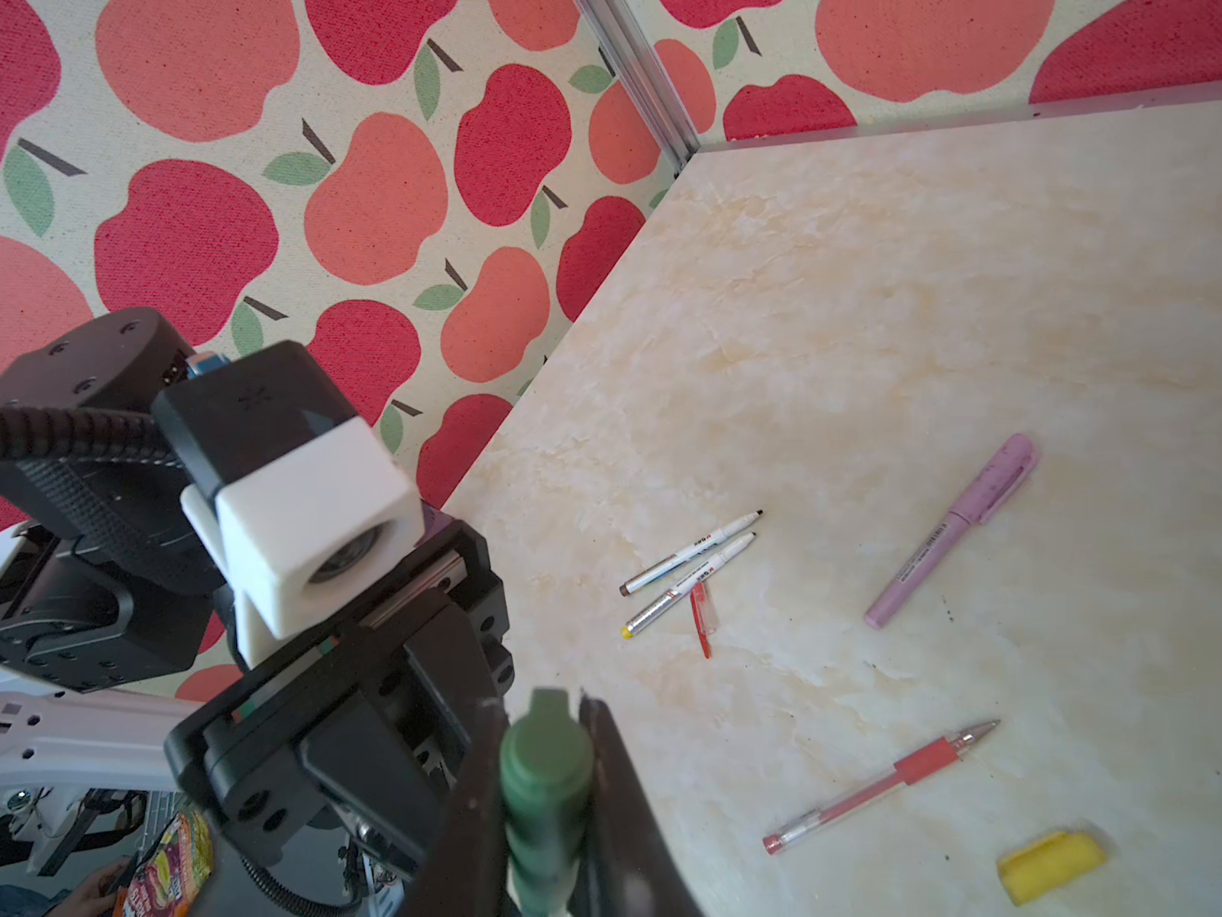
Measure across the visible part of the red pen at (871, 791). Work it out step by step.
Real size ≈ 13.9 cm
Edges: (766, 849), (999, 721)
Size in the image = sqrt((999 - 766)^2 + (849 - 721)^2) = 266 px
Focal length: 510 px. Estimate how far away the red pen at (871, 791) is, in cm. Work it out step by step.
Depth = focal length * real size / size in the image = 510 * 13.9 / 266 = 26.7 cm
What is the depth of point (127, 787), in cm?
34.6
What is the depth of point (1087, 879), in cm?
22.1
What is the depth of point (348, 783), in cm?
12.7
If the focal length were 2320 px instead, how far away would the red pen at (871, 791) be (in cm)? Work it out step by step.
Depth = focal length * real size / size in the image = 2320 * 13.9 / 266 = 121.2 cm
